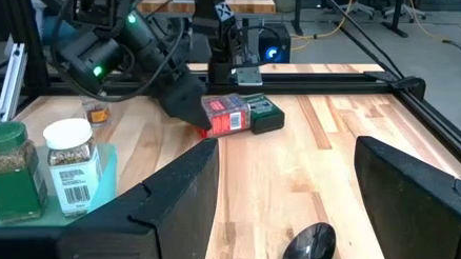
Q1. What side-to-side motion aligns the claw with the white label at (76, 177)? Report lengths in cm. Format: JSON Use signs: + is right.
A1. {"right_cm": -21.1}

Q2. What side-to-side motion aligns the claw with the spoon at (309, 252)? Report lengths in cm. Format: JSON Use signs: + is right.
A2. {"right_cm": 3.7}

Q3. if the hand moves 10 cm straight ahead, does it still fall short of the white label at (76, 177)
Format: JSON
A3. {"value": true}

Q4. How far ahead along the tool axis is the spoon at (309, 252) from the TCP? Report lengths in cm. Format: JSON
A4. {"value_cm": 17.3}

